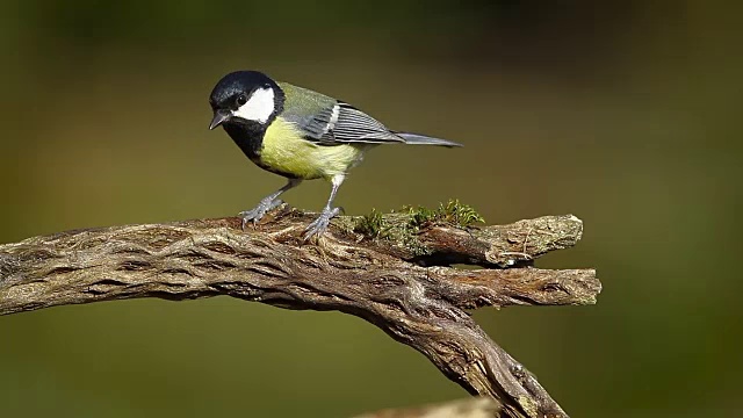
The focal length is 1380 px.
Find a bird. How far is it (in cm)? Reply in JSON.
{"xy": [300, 135], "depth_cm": 68.7}
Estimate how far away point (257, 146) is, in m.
0.68
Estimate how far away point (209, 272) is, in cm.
58.8
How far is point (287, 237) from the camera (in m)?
0.61
